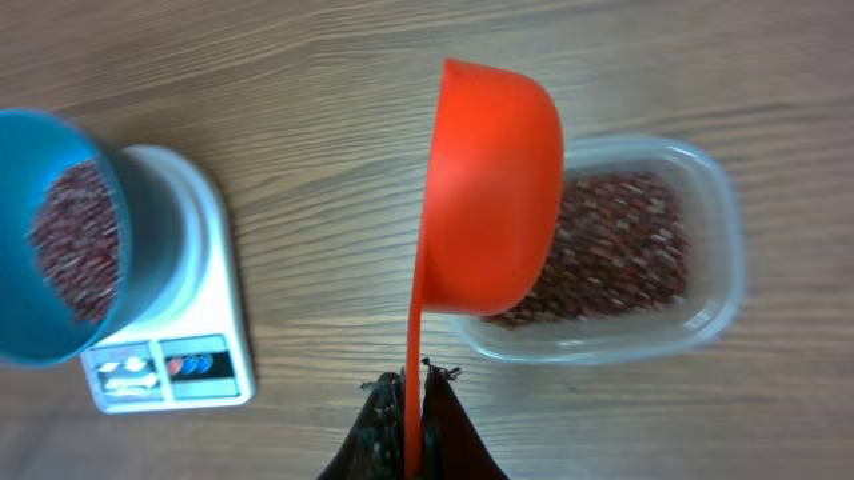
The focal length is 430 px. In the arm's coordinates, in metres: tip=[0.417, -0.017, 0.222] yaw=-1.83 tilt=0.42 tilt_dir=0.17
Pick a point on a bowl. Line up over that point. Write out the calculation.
Bowl: pixel (46, 146)
Going straight down, the gripper lands at: (481, 272)
Offset right in the image: about -0.311 m
Offset up in the image: about 0.089 m
Image right, in the arm's axes = (cos(yaw), sin(yaw)) = (cos(-1.83), sin(-1.83)) = (-0.256, -0.967)
Image up, in the arm's axes = (-sin(yaw), cos(yaw)) = (0.967, -0.256)
Move = offset right * image right + offset up * image up = -0.311 * (-0.256, -0.967) + 0.089 * (0.967, -0.256) = (0.166, 0.278) m
Goal = tip + move = (0.417, -0.017) + (0.166, 0.278) = (0.583, 0.261) m
Length of the move = sqrt(0.166^2 + 0.278^2) = 0.324 m
Already lined up (within 0.02 m)? 0.324 >= 0.02, so no
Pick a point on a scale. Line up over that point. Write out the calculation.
Scale: pixel (170, 364)
Going straight down, the gripper lands at: (481, 272)
Offset right in the image: about -0.255 m
Offset up in the image: about -0.085 m
Image right, in the arm's axes = (cos(yaw), sin(yaw)) = (cos(-1.83), sin(-1.83)) = (-0.256, -0.967)
Image up, in the arm's axes = (-sin(yaw), cos(yaw)) = (0.967, -0.256)
Move = offset right * image right + offset up * image up = -0.255 * (-0.256, -0.967) + (-0.085) * (0.967, -0.256) = (-0.017, 0.268) m
Goal = tip + move = (0.417, -0.017) + (-0.017, 0.268) = (0.400, 0.251) m
Length of the move = sqrt((-0.017)^2 + 0.268^2) = 0.269 m
Already lined up (within 0.02 m)? 0.269 >= 0.02, so no
